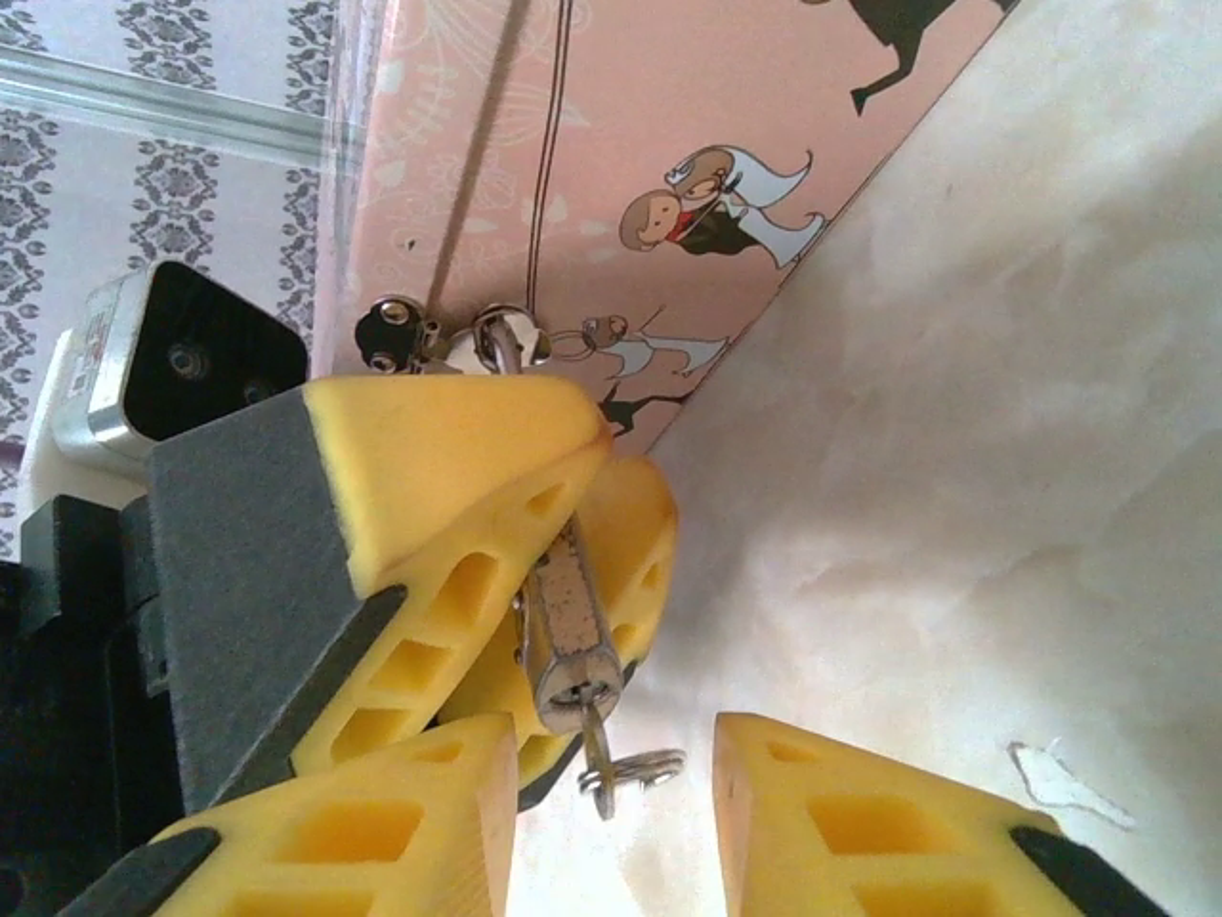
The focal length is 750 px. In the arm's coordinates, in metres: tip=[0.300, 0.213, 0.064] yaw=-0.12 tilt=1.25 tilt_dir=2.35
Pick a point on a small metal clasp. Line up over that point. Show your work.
Small metal clasp: at (501, 341)
Where the gripper would land: (945, 721)
Offset right in the image ~ -0.052 m
Offset up in the image ~ 0.070 m
Image right, in the arm's axes = (cos(yaw), sin(yaw)) = (cos(-0.12), sin(-0.12)) = (0.993, -0.120)
Image up, in the arm's axes = (-sin(yaw), cos(yaw)) = (0.120, 0.993)
Move = offset right * image right + offset up * image up = -0.052 * (0.993, -0.120) + 0.070 * (0.120, 0.993) = (-0.043, 0.076) m
New position = tip + move = (0.300, 0.213) + (-0.043, 0.076) = (0.257, 0.289) m
Distance to move = sqrt((-0.043)**2 + 0.076**2) = 0.087 m
Lined up to begin with (within 0.02 m)? 0.087 >= 0.02, so no
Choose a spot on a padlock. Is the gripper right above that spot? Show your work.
Padlock: at (569, 621)
Where the gripper would land: (945, 721)
Offset right in the image ~ -0.017 m
Offset up in the image ~ 0.016 m
Image right, in the arm's axes = (cos(yaw), sin(yaw)) = (cos(-0.12), sin(-0.12)) = (0.993, -0.120)
Image up, in the arm's axes = (-sin(yaw), cos(yaw)) = (0.120, 0.993)
Move = offset right * image right + offset up * image up = -0.017 * (0.993, -0.120) + 0.016 * (0.120, 0.993) = (-0.015, 0.018) m
New position = tip + move = (0.300, 0.213) + (-0.015, 0.018) = (0.285, 0.231) m
Distance to move = sqrt((-0.015)**2 + 0.018**2) = 0.023 m
Lined up (within 0.02 m)? 0.023 >= 0.02, so no
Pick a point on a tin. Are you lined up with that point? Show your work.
Tin: at (728, 132)
Where the gripper would land: (945, 721)
Offset right in the image ~ -0.003 m
Offset up in the image ~ 0.093 m
Image right, in the arm's axes = (cos(yaw), sin(yaw)) = (cos(-0.12), sin(-0.12)) = (0.993, -0.120)
Image up, in the arm's axes = (-sin(yaw), cos(yaw)) = (0.120, 0.993)
Move = offset right * image right + offset up * image up = -0.003 * (0.993, -0.120) + 0.093 * (0.120, 0.993) = (0.008, 0.093) m
New position = tip + move = (0.300, 0.213) + (0.008, 0.093) = (0.308, 0.306) m
Distance to move = sqrt(0.008**2 + 0.093**2) = 0.093 m
Lined up (within 0.02 m)? 0.093 >= 0.02, so no
